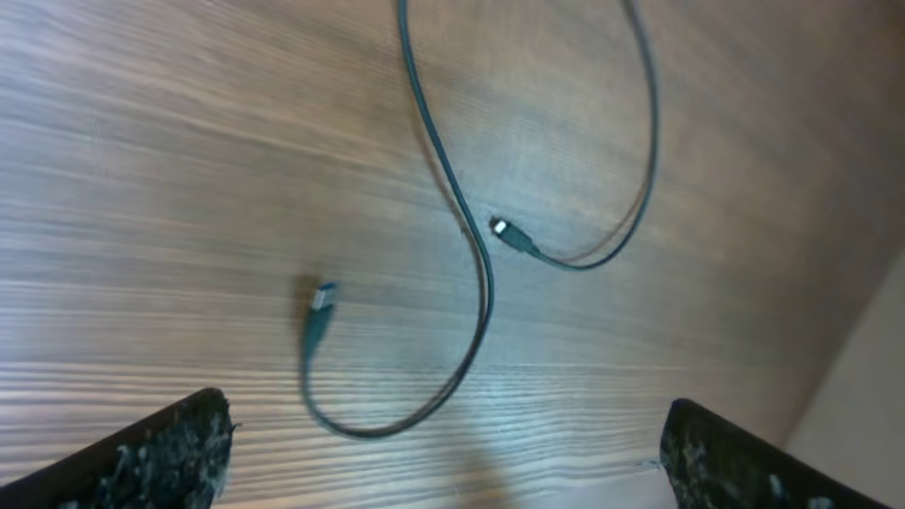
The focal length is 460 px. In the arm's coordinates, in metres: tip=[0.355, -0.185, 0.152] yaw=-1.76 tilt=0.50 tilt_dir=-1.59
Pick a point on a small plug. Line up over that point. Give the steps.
Small plug: at (506, 232)
Spot straight below the gripper: (295, 213)
Error right in the image ≈ 0.130 m
Error up in the image ≈ -0.028 m
Image right, in the arm's axes = (cos(yaw), sin(yaw)) = (cos(-1.76), sin(-1.76)) = (-0.188, -0.982)
Image up, in the arm's axes = (-sin(yaw), cos(yaw)) = (0.982, -0.188)
Move = error right × image right + error up × image up = 0.130 × (-0.188, -0.982) + (-0.028) × (0.982, -0.188) = (-0.052, -0.122) m
New position = tip + move = (0.355, -0.185) + (-0.052, -0.122) = (0.303, -0.307) m
Length of the move = √((-0.052)² + (-0.122)²) = 0.133 m
Lined up before moving (within 0.02 m)? 0.133 ≥ 0.02, so no
